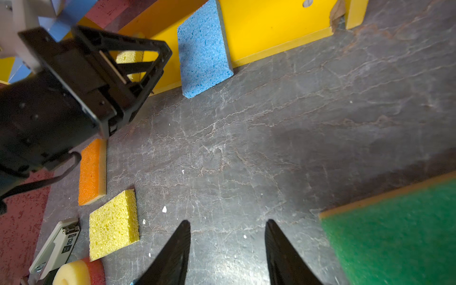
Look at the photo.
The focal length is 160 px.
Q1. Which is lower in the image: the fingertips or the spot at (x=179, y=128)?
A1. The fingertips are lower in the image.

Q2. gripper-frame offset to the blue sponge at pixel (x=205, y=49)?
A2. The gripper should go 0.028 meters to the left, 0.093 meters up and 0.181 meters forward.

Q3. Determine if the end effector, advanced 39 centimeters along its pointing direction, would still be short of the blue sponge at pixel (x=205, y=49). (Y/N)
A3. N

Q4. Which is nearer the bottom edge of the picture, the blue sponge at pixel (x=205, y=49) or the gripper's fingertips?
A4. The gripper's fingertips are nearer the bottom of the picture than the blue sponge at pixel (x=205, y=49).

